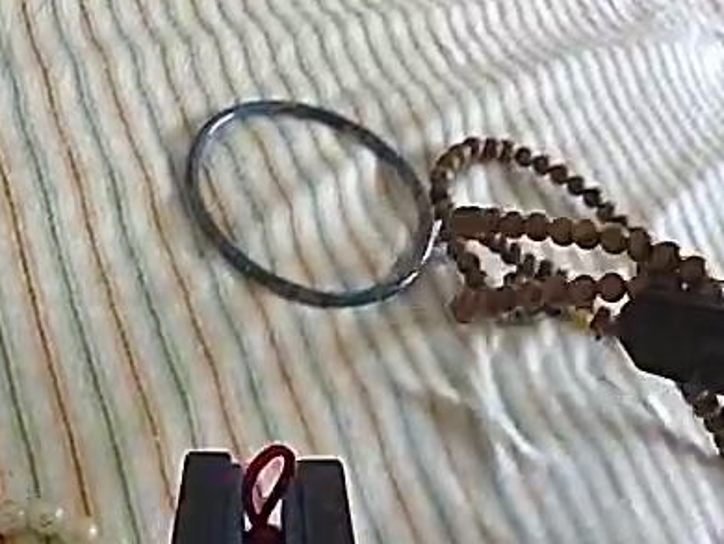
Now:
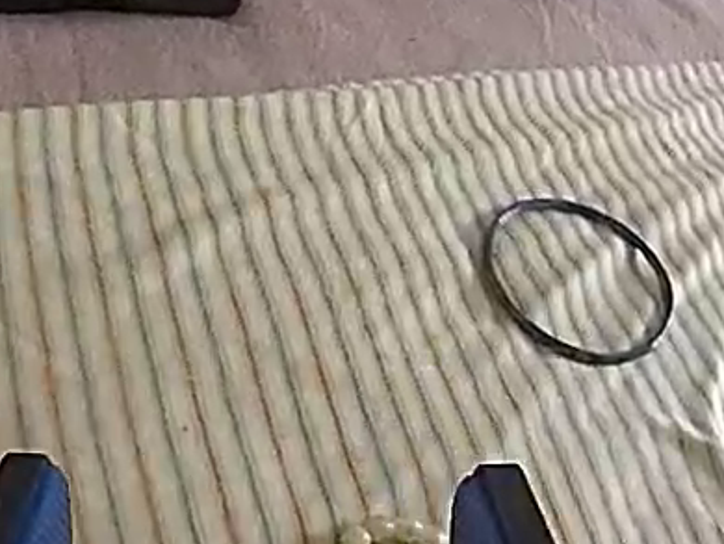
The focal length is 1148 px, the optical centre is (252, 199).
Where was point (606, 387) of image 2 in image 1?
[335, 335]
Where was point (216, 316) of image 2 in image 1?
out of view
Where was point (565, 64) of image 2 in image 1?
out of view
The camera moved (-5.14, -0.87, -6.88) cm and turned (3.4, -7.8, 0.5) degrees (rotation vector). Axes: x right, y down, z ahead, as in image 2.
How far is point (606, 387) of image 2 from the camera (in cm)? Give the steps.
In image 1: (335, 335)
Lens distortion: too large to triangulate
Estimated depth: about 34.5 cm
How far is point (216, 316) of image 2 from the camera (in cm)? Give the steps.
In image 1: out of view, so can't triangulate
Estimated depth: about 32.8 cm
